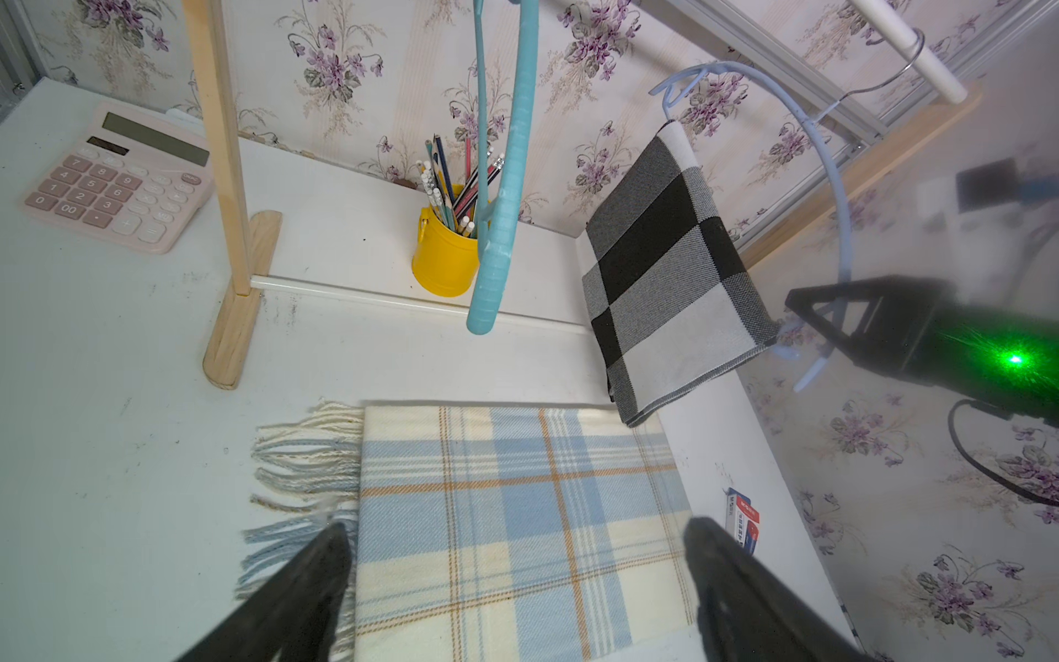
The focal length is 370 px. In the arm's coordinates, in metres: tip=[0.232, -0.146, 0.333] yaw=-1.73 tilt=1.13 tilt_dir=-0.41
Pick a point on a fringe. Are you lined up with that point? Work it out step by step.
Fringe: at (306, 453)
Going straight down, the gripper lands at: (353, 582)
Gap right in the image ≈ -0.066 m
Gap up in the image ≈ 0.099 m
Image right, in the arm's axes = (cos(yaw), sin(yaw)) = (cos(-1.73), sin(-1.73)) = (-0.159, -0.987)
Image up, in the arm's axes = (-sin(yaw), cos(yaw)) = (0.987, -0.159)
Move = gap right * image right + gap up * image up = -0.066 * (-0.159, -0.987) + 0.099 * (0.987, -0.159) = (0.108, 0.049) m
Target = tip + move = (0.232, -0.146) + (0.108, 0.049) = (0.340, -0.097) m
Distance to move = sqrt(0.108^2 + 0.049^2) = 0.119 m
Lined up (within 0.02 m)? 0.119 >= 0.02, so no
